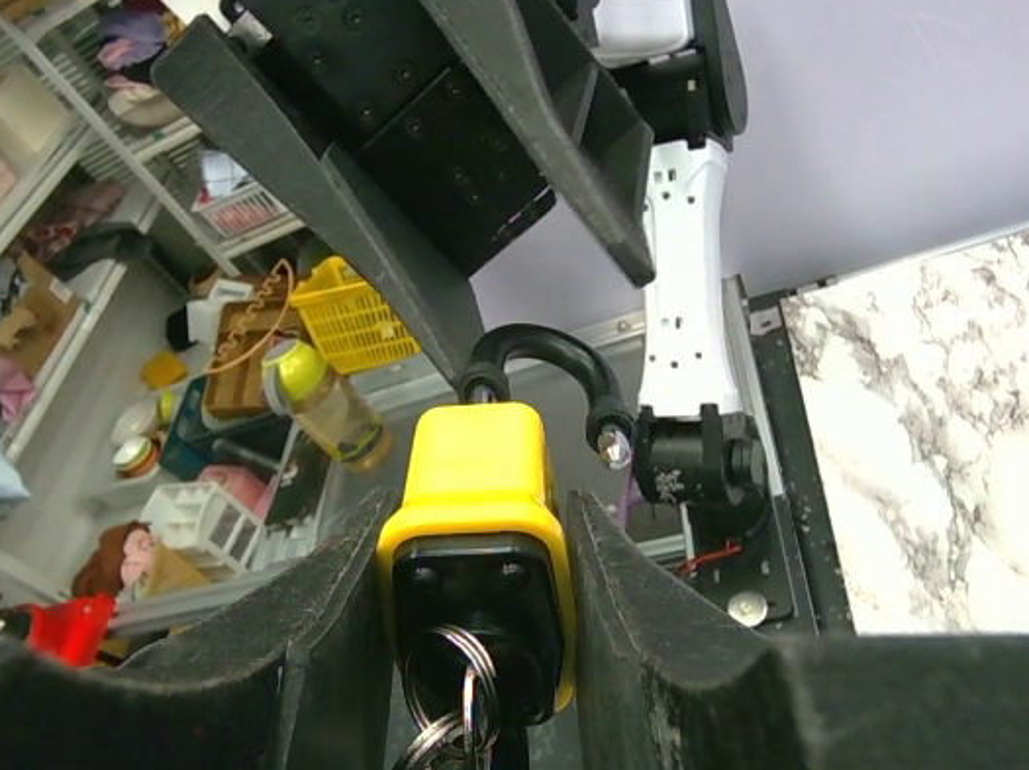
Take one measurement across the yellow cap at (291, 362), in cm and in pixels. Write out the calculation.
Actual size ≈ 5.9 cm
Opposite edges: (278, 345), (313, 390)
Size in pixels = √((313 - 278)² + (390 - 345)²) = 57 px
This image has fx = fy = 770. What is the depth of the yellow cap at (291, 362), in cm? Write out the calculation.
Depth = focal length · actual size / size in pixels = 770 · 5.9 / 57 = 79.7 cm
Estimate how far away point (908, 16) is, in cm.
61.5
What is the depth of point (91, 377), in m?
2.494
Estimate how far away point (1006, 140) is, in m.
0.689
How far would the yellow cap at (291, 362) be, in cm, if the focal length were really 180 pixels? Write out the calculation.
Depth = focal length · actual size / size in pixels = 180 · 5.9 / 57 = 18.6 cm
